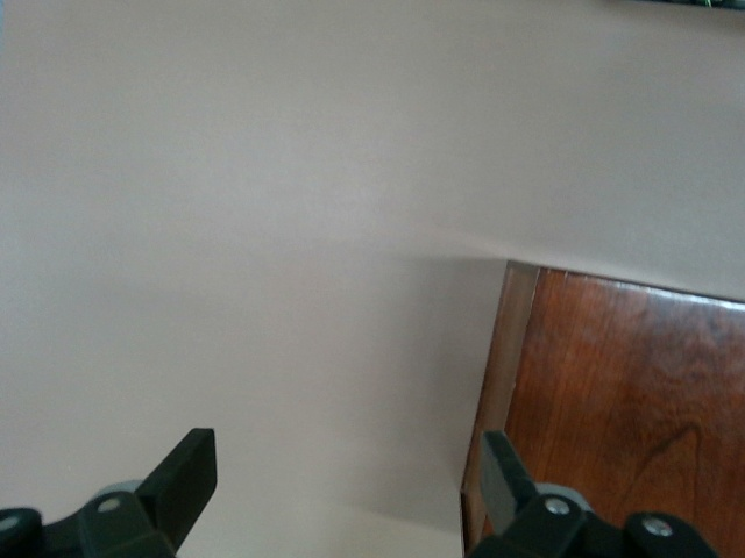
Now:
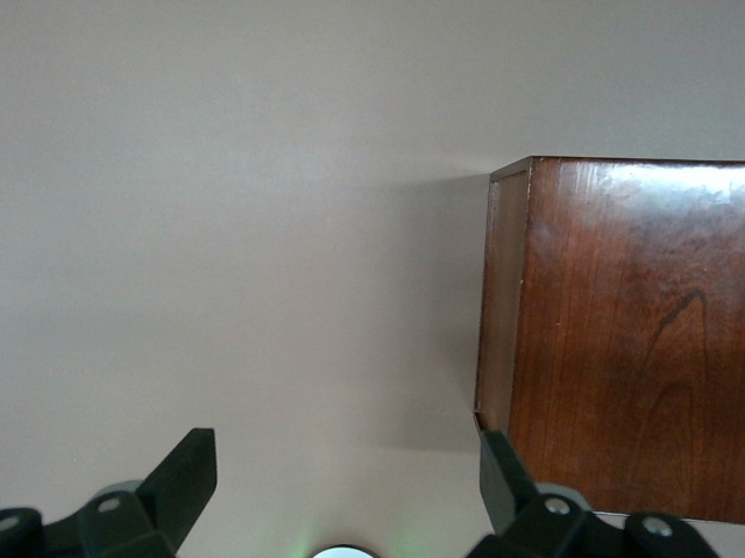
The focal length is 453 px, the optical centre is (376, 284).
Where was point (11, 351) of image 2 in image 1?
[31, 354]
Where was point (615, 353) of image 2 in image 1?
[600, 473]
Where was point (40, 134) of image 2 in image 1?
[95, 161]
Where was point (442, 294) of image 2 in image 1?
[445, 369]
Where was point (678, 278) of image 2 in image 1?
[674, 408]
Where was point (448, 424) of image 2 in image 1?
[433, 499]
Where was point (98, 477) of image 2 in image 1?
[86, 489]
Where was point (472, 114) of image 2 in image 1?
[497, 200]
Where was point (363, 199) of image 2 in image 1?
[381, 265]
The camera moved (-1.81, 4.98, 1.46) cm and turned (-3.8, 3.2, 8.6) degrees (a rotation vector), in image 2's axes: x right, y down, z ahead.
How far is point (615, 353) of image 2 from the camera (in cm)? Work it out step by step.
Same point in image 1: (600, 473)
Lens distortion: small
With the camera's turn undone = (600, 473) rotated by (3.8, -3.2, -8.6) degrees = (587, 403)
Disparity in y = 403 − 353 = 50 px
Pixels from centre = 403 − 284 = 119 px
Depth = (focal length × move down − pixels from centre × move ahead) ÷ disparity = (453 × 4.98 − 119 × 1.46) ÷ 50 = (2255.94 − 173.74) ÷ 50 = 2082.2 ÷ 50 = 41.6 cm
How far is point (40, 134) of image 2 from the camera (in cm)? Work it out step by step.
Same point in image 1: (95, 161)
Lens distortion: small
With the camera's turn undone = (95, 161) rotated by (3.8, -3.2, -8.6) degrees = (35, 171)
Disparity in y = 171 − 134 = 37 px
Pixels from centre = 171 − 284 = -113 px
Depth = (focal length × move down − pixels from centre × move ahead) ÷ disparity = (453 × 4.98 − (-113) × 1.46) ÷ 37 = (2255.94 − (-164.98)) ÷ 37 = 2420.92 ÷ 37 = 65.4 cm
